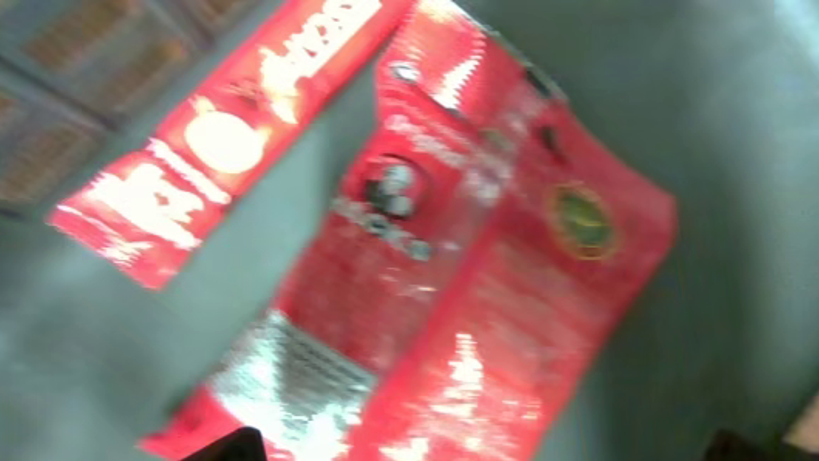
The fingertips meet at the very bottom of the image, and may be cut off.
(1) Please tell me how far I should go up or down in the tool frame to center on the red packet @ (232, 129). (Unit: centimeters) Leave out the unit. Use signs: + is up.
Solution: 4.7
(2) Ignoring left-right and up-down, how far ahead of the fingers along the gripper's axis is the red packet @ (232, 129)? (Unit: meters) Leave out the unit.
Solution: 0.084
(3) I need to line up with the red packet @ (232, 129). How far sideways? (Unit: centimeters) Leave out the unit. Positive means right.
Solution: -7.5
